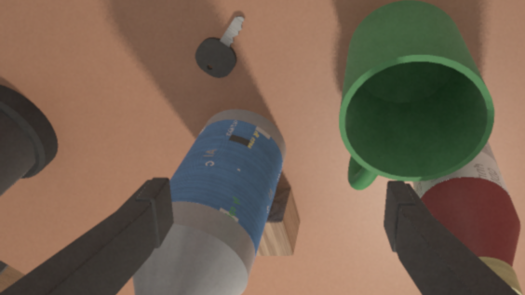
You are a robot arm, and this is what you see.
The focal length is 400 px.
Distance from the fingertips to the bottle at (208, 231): 5.3 cm.
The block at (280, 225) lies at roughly 31.0 cm from the camera.
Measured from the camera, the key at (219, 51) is 27.7 cm away.
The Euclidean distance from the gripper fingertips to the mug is 13.8 cm.
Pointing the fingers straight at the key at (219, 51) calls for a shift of 4.7 cm left and 5.0 cm up.
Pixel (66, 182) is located 29.6 cm from the end effector's fingertips.
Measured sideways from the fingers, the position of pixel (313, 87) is 1.8 cm right.
